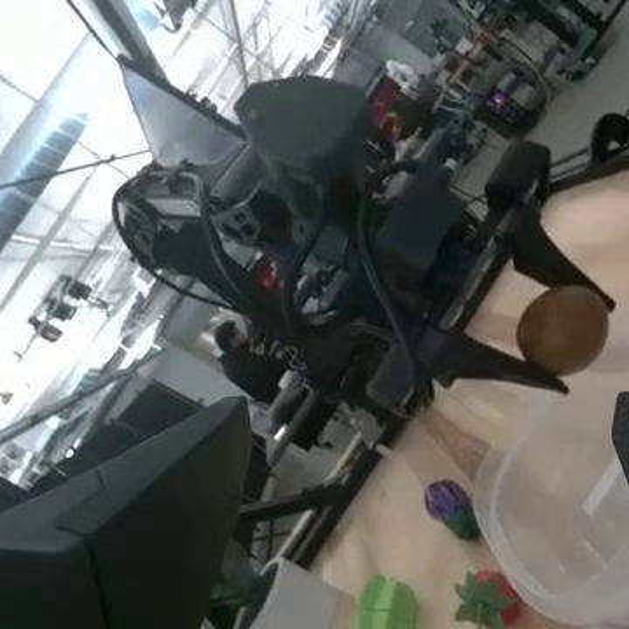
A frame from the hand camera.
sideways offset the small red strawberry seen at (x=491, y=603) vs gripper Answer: Close to 0.058m right.
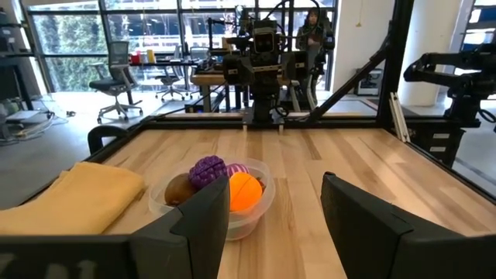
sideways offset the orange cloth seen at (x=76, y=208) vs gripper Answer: Close to 0.258m left.
